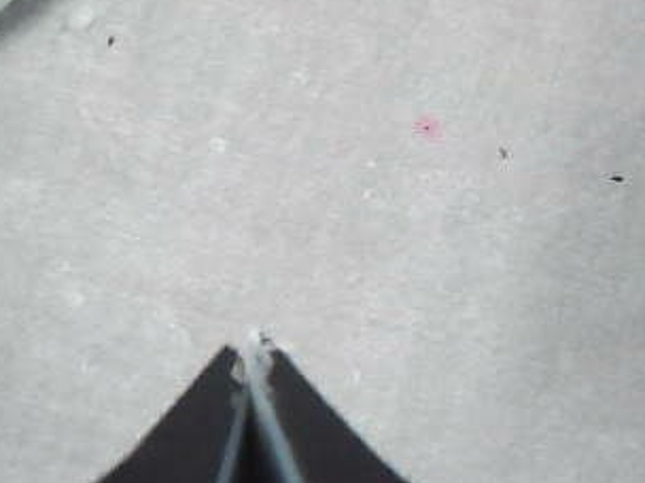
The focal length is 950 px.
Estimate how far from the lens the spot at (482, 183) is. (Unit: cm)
45.0 centimetres, roughly.

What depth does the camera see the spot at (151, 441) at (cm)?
It's roughly 9.9 centimetres from the lens.

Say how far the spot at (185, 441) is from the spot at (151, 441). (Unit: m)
Around 0.004 metres.

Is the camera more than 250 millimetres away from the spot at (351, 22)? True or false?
true

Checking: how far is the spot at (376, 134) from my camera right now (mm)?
About 454 millimetres from the camera.

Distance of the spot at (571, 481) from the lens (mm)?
414 millimetres from the camera.

